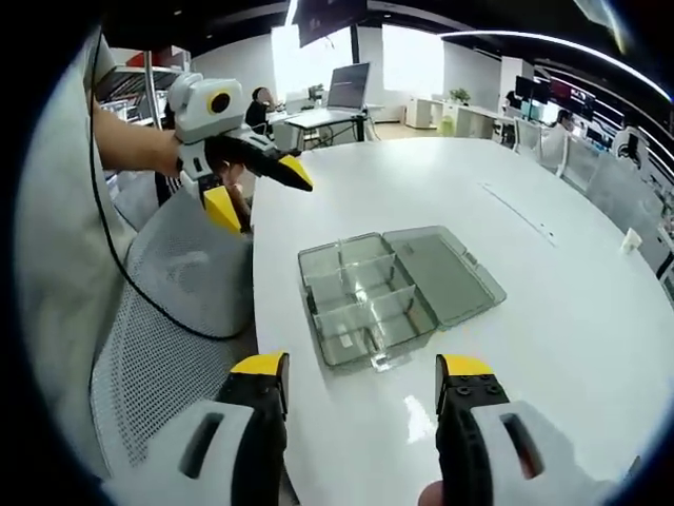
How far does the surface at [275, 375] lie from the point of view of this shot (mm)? 80 mm from the camera.
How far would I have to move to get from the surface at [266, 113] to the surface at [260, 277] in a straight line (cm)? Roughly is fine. That's roughly 361 cm.
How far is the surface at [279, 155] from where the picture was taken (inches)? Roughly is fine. It's 8 in away.
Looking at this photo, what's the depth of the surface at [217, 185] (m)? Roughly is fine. I'd say 0.16 m.
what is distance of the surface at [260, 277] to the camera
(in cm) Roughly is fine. Somewhere near 32 cm.
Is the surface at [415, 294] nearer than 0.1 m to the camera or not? No
